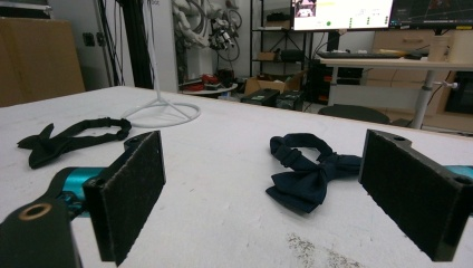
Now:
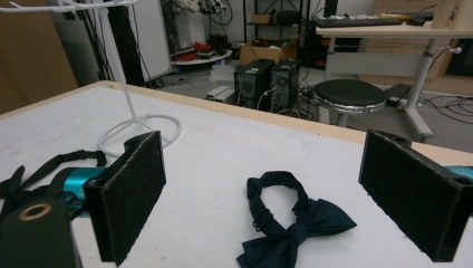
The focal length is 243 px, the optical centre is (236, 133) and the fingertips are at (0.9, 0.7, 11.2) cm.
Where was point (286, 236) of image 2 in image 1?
[315, 169]
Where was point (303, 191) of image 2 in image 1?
[327, 145]
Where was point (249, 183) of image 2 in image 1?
[272, 141]
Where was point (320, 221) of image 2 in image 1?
[346, 163]
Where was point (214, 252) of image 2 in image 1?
[243, 187]
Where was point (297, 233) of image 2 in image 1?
[326, 167]
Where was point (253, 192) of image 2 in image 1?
[277, 147]
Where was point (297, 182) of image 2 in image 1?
[320, 140]
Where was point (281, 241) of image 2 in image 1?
[311, 173]
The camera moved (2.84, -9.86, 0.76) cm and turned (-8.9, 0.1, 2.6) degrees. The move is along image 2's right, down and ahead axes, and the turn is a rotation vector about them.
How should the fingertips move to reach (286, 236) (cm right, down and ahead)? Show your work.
Same point in image 1: (315, 169)
Lens distortion: small
Corrected for the turn = (315, 169) rotated by (8.9, -0.1, -2.6) degrees = (314, 127)
Parallax in y = 127 - 236 = -109 px
Pixels from centre = 127 - 133 = -6 px
Depth = (focal length · move down - pixels from centre · move ahead) / parallax = (243 · (-9.86) - (-6) · 0.76) / (-109) = (-2395.98 - (-4.56)) / (-109) = -2391.42 / (-109) = 21.9 cm
Right of the camera = (x - centre x) · depth / focal length = (286 - 236) · 21.9 / 243 = 4.5 cm
Down from the camera = (y - centre y) · depth / focal length = (236 - 133) · 21.9 / 243 = 9.3 cm
From the fingertips = (right, down, depth) - fingertips = (4.5, 9.3, 21.9) - (0.9, 0.7, 11.2) = (3.6, 8.6, 10.7) cm
Between the fingers? no
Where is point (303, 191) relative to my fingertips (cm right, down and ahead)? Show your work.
Same point in image 1: (327, 145)
Lens distortion: small
Corrected for the turn = (327, 145) rotated by (8.9, -0.1, -2.6) degrees = (327, 103)
Parallax in y = 103 - 191 = -88 px
Pixels from centre = 103 - 133 = -30 px
Depth = (focal length · move down - pixels from centre · move ahead) / parallax = (243 · (-9.86) - (-30) · 0.76) / (-88) = (-2395.98 - (-22.8)) / (-88) = -2373.18 / (-88) = 27.0 cm
Right of the camera = (x - centre x) · depth / focal length = (303 - 236) · 27.0 / 243 = 7.4 cm
Down from the camera = (y - centre y) · depth / focal length = (191 - 133) · 27.0 / 243 = 6.4 cm
From the fingertips = (right, down, depth) - fingertips = (7.4, 6.4, 27.0) - (0.9, 0.7, 11.2) = (6.5, 5.7, 15.8) cm
Between the fingers? no
